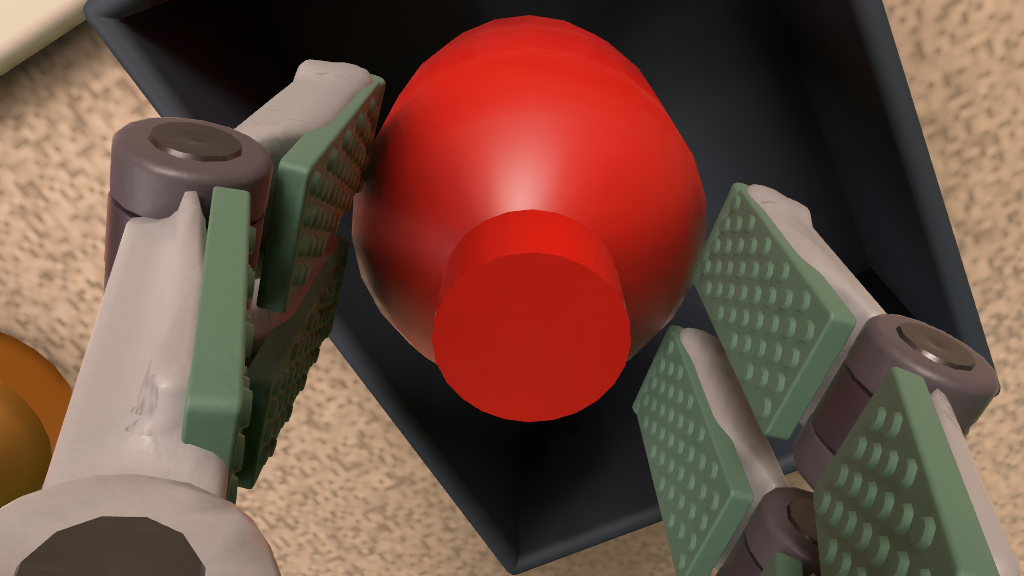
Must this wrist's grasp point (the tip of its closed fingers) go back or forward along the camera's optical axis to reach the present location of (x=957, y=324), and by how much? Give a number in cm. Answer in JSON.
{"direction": "forward", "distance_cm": 5.5}

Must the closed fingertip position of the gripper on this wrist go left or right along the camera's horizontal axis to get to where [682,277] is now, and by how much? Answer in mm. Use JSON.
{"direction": "right", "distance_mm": 27}

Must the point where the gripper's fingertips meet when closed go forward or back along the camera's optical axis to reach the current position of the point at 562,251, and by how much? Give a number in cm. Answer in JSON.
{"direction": "back", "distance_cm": 2.4}

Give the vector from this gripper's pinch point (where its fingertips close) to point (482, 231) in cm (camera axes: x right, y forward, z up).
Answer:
(-0.6, -1.5, 1.0)

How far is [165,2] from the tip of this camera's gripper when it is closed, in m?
0.113

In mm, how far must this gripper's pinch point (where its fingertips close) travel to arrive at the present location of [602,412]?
139

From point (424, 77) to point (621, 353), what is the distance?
2.58 inches

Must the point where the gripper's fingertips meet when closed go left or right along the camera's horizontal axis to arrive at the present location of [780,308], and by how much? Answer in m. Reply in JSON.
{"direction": "right", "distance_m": 0.036}

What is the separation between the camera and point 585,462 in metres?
0.243

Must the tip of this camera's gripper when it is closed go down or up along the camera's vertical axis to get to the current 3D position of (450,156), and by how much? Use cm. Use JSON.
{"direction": "up", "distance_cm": 2.2}

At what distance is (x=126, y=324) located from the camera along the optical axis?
0.062 m

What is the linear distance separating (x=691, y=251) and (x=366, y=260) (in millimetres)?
56

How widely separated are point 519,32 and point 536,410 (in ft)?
0.241

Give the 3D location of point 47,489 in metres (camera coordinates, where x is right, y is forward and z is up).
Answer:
(-0.024, 0.040, -0.010)

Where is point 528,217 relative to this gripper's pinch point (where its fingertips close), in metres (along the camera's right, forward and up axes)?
(0.001, -0.015, 0.012)

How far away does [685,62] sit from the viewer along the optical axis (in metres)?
0.221

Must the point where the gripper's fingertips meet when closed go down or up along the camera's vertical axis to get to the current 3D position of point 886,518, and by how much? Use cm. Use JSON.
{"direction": "down", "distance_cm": 2.0}

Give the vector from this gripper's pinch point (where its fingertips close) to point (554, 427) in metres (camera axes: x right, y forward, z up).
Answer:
(0.013, 0.137, -0.046)

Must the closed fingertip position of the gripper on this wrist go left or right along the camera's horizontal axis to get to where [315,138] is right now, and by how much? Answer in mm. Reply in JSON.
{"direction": "left", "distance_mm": 26}

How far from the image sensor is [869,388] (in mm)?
92
